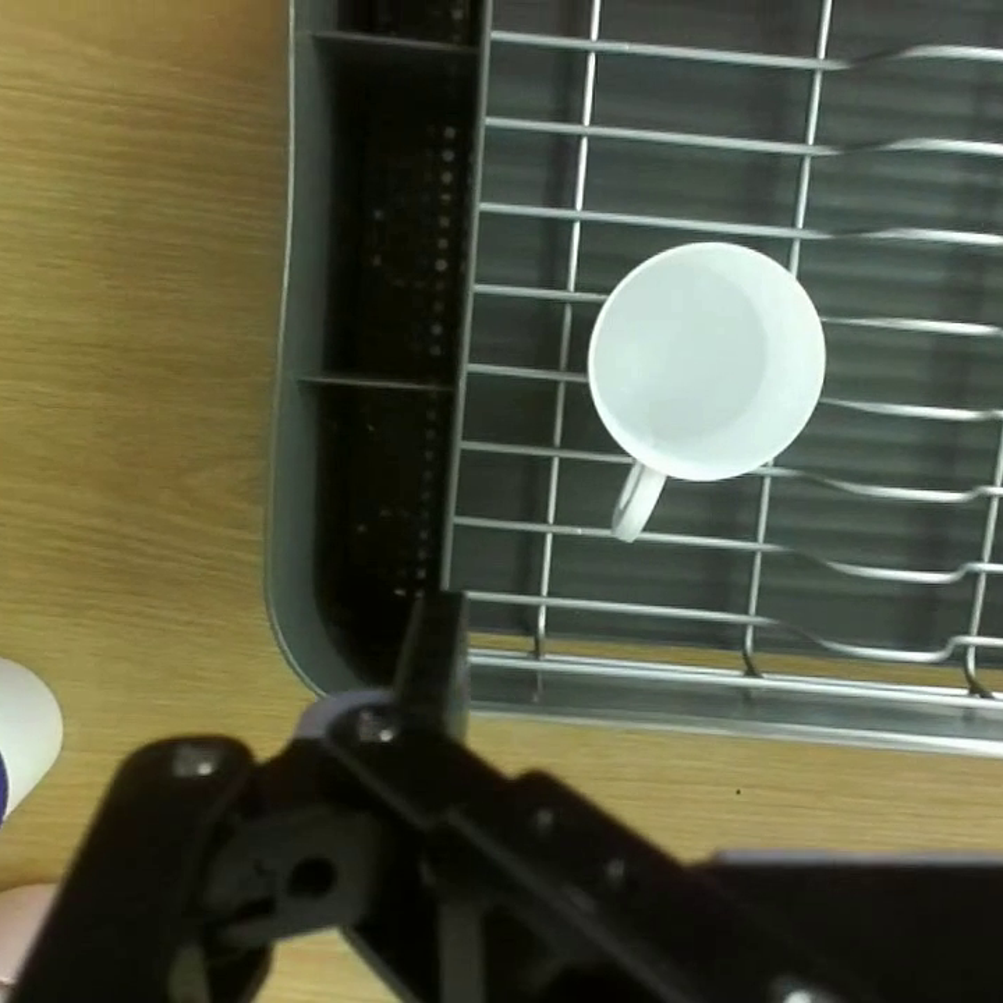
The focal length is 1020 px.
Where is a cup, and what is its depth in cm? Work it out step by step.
Position in the image: (706, 364)
Endpoints: (602, 422), (811, 301)
Span in pixels = sqrt((811 - 602)^2 + (422 - 301)^2) = 241 px
True span ≈ 7.4 cm
Depth = focal length * true span / span in pixels = 1020 * 7.4 / 241 = 31.3 cm
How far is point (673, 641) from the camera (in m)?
0.43
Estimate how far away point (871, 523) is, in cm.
42.6
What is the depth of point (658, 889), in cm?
8.4
